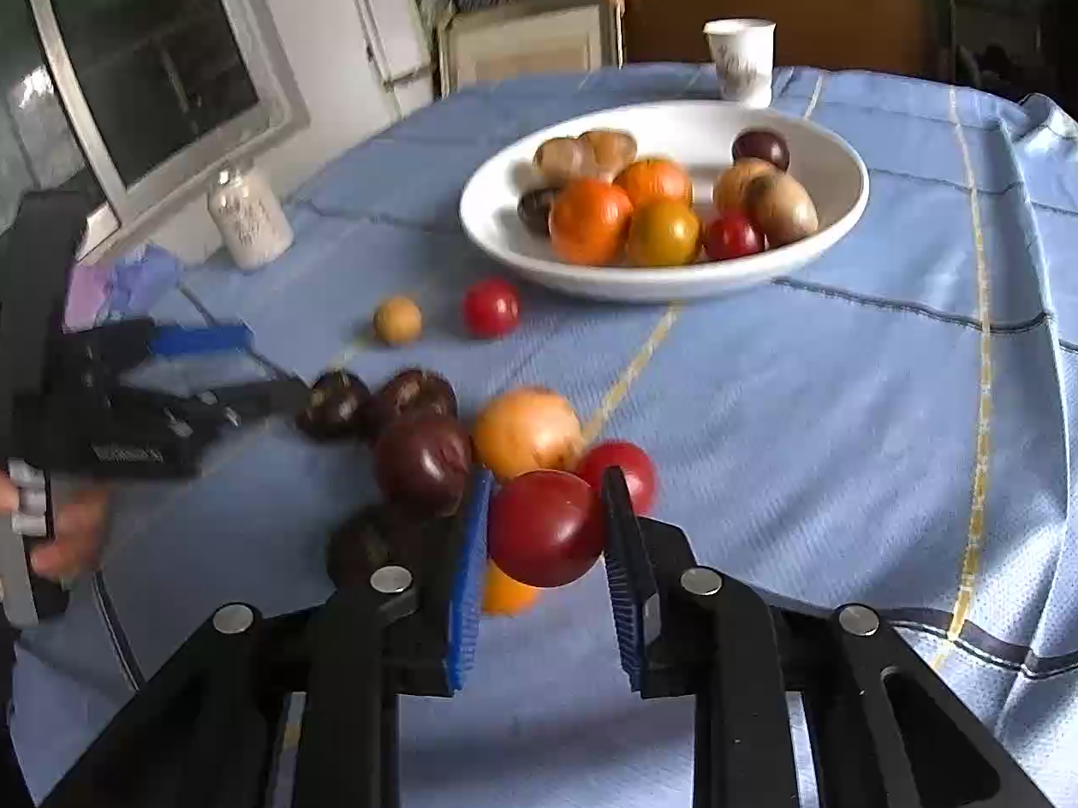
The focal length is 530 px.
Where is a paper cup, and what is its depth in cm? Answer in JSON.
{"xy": [741, 44], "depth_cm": 42.7}
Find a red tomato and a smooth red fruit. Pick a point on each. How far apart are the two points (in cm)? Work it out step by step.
Red tomato: at (490, 303), depth: about 25.8 cm
Smooth red fruit: at (546, 527), depth: about 10.6 cm
Gap across the image: about 6.6 cm
Depth gap = 25.8 - 10.6 = 15.2 cm
Straight-line distance = sqrt(gap across the image^2 + depth gap^2) = sqrt(6.6^2 + 15.2^2) = 16.6 cm
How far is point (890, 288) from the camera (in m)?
0.233
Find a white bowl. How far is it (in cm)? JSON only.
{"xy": [694, 133], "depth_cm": 38.7}
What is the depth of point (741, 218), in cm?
23.7
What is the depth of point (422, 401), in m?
0.224
